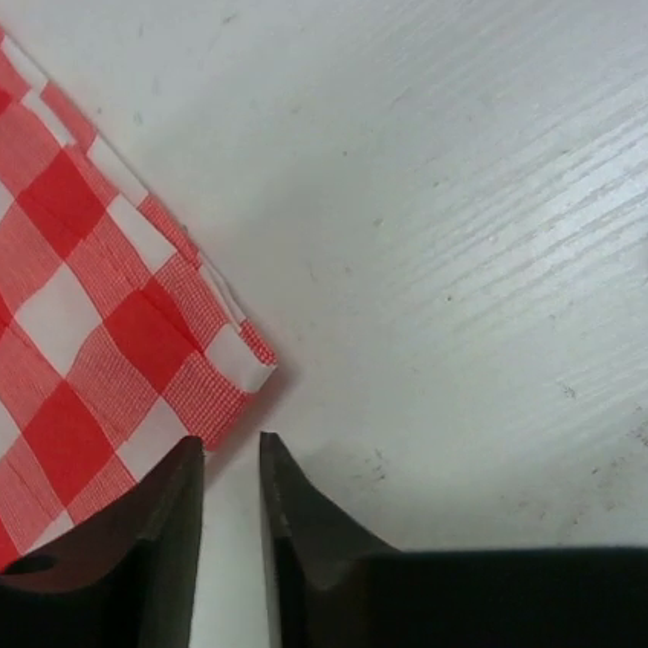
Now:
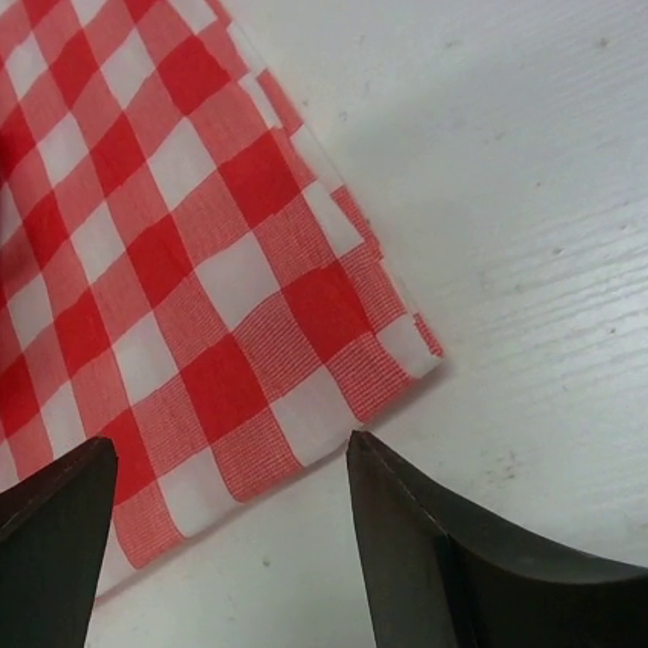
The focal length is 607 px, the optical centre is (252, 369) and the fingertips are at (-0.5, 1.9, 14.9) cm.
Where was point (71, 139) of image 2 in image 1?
out of view
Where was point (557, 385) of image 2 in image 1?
[406, 368]
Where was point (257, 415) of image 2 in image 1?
[106, 465]
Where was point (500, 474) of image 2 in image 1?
[371, 476]
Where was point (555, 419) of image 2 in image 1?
[411, 406]
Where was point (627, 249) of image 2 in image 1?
[445, 207]
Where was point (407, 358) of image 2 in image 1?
[237, 373]
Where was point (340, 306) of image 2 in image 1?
[164, 328]
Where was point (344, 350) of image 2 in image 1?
[177, 376]
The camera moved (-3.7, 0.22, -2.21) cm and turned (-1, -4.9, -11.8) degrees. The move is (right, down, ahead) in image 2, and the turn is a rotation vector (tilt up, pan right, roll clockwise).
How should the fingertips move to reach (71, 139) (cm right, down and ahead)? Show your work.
Match in image 1: out of view, so can't triangulate
Depth by eye ≈ 29.8 cm
Right of the camera ≈ -9.0 cm
Down from the camera ≈ -11.4 cm
From the fingertips = (right, down, depth) - fingertips = (-9.0, -11.4, 29.8) - (-0.5, 1.9, 14.9) = (-8.5, -13.3, 14.9) cm
Would the fingertips close on that exact spot? no
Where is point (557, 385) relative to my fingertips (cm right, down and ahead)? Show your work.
Match in image 1: (406, 368)
Lens distortion: small
With the camera's turn undone = (406, 368) rotated by (1, 4.9, 11.8) degrees = (460, 395)
Shift in x = 460 - 557 = -97 px
Pixels from centre = 460 - 252 = 208 px
Depth = (focal length * move right - pixels from centre * move ahead) / shift = (607 * (-3.7) - 208 * (-2.21)) / (-97) = (-2245.9 - (-459.68)) / (-97) = -1786.22 / (-97) = 18.4 cm
Right of the camera = (x - centre x) * depth / focal length = (557 - 252) * 18.4 / 607 = 9.2 cm
Down from the camera = (y - centre y) * depth / focal length = (385 - 369) * 18.4 / 607 = 0.5 cm
From the fingertips = (right, down, depth) - fingertips = (9.2, 0.5, 18.4) - (-0.5, 1.9, 14.9) = (9.7, -1.4, 3.5) cm
Would the fingertips close on that exact spot? no
